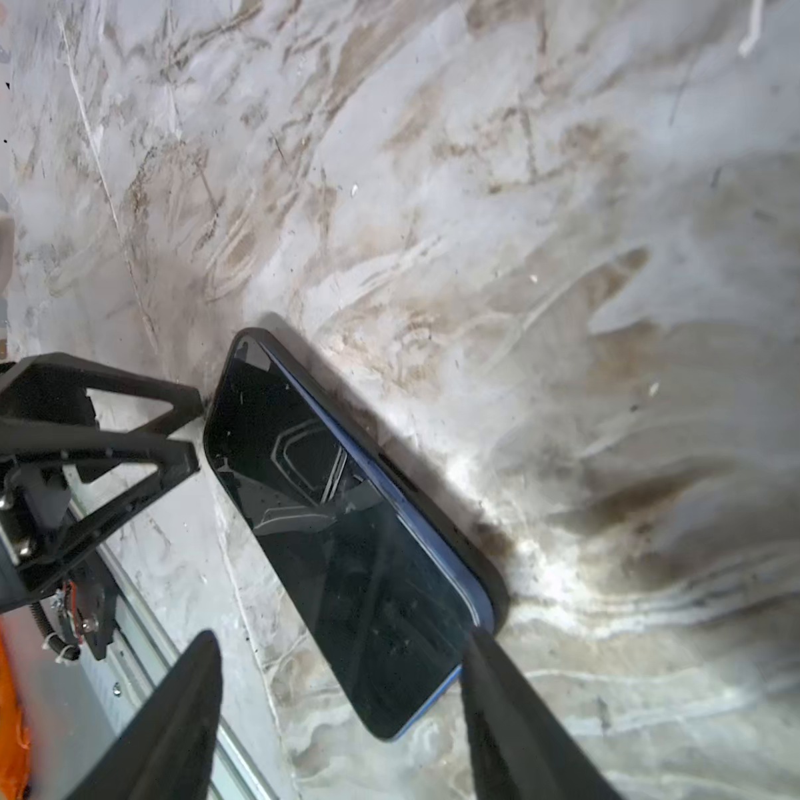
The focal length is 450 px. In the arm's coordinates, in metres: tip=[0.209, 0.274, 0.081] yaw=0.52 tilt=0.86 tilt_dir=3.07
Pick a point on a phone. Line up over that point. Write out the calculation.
Phone: pixel (389, 581)
Where the gripper would land: (457, 577)
Error right in the picture ≈ -0.026 m
Error up in the picture ≈ -0.008 m
Picture right, in the arm's axes = (cos(yaw), sin(yaw)) = (cos(0.52), sin(0.52)) = (0.868, 0.497)
Picture up, in the arm's axes = (-sin(yaw), cos(yaw)) = (-0.497, 0.868)
Move = error right · picture right + error up · picture up = -0.026 · (0.868, 0.497) + (-0.008) · (-0.497, 0.868) = (-0.019, -0.020) m
Target = tip + move = (0.209, 0.274) + (-0.019, -0.020) = (0.190, 0.254) m
Distance to move = √((-0.019)² + (-0.020)²) = 0.028 m
Lined up before moving (within 0.02 m)? 0.028 ≥ 0.02, so no
